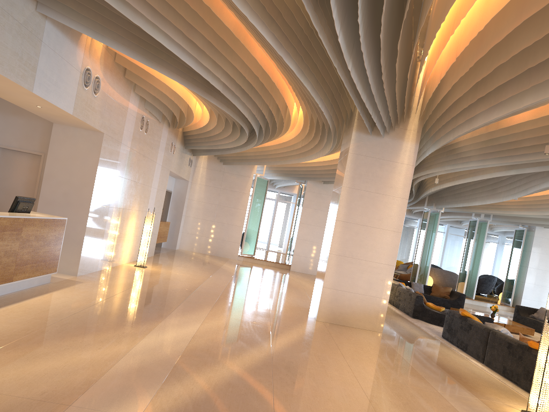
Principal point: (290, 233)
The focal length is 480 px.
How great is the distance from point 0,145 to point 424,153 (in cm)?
809

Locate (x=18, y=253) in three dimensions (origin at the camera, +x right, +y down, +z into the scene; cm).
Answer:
(-360, 26, 628)

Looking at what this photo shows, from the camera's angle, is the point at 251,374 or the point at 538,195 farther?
the point at 538,195

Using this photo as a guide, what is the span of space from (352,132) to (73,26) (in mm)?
4776

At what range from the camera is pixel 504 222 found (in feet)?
65.0

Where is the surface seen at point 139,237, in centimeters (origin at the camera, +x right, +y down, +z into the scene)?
(-389, 11, 1224)

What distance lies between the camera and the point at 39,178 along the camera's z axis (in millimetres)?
8612

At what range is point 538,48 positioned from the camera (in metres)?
4.85

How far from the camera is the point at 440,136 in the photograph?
8.09m

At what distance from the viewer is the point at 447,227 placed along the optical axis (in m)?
26.2

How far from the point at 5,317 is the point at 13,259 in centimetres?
120

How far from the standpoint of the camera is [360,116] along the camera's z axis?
867 centimetres

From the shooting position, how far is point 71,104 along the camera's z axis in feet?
22.9

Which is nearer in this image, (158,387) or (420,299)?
(158,387)

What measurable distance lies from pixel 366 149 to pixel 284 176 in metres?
10.5

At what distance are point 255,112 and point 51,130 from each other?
3.73 metres

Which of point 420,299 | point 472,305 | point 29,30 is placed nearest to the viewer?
point 29,30

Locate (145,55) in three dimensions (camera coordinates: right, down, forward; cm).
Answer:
(-209, -256, 684)

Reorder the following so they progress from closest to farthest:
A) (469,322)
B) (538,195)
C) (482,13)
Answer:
(482,13), (469,322), (538,195)

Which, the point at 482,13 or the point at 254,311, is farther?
the point at 254,311

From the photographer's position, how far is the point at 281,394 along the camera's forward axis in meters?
4.48

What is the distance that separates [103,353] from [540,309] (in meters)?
13.7

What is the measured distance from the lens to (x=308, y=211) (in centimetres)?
1827
